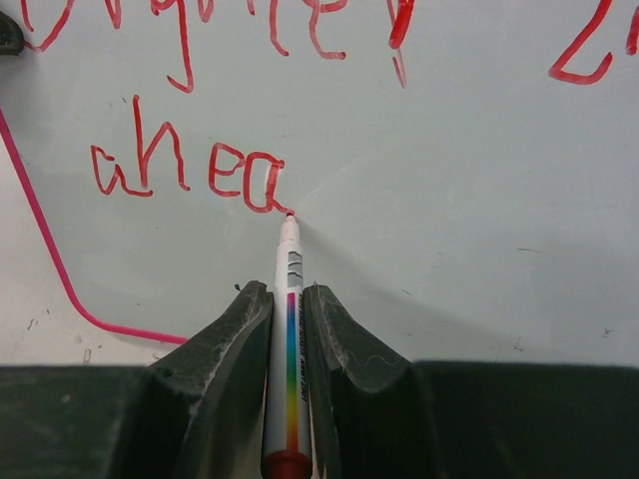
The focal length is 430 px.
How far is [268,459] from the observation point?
86 mm

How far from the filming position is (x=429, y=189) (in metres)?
0.172

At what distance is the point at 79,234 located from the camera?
0.785 ft

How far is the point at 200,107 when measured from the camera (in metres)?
0.183

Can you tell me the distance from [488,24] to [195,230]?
15.1 centimetres

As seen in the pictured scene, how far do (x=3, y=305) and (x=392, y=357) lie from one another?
1.180ft

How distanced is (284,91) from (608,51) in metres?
0.108

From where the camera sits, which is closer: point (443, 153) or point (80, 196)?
point (443, 153)

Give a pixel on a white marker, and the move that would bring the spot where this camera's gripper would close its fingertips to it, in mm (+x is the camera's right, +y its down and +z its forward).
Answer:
[288,330], offset (3, 6, -33)

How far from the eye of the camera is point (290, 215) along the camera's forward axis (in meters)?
0.193

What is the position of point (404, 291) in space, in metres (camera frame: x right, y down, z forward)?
(0.038, 0.023, 0.195)

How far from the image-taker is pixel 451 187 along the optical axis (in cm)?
16.9

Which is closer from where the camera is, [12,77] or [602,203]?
[602,203]

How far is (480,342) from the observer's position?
196 millimetres

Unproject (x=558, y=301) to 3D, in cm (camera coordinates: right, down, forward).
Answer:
(9.6, 2.5, 17.8)

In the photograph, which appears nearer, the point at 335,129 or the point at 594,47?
the point at 594,47

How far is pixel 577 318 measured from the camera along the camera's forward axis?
0.179 meters

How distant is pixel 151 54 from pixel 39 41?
0.058m
